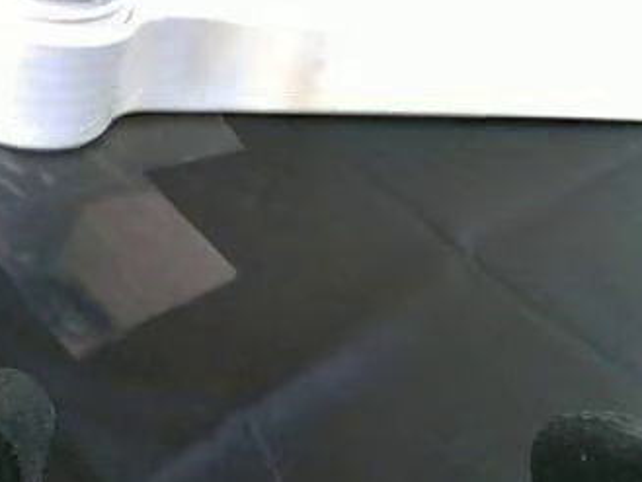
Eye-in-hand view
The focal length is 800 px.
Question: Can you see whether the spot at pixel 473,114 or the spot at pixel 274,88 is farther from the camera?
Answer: the spot at pixel 473,114

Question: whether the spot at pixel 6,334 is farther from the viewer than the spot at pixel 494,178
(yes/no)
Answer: no

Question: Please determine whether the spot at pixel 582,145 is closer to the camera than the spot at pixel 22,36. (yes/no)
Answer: no

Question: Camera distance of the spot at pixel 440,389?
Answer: 23.2cm

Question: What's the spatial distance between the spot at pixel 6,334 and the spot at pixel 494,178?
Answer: 22.0cm

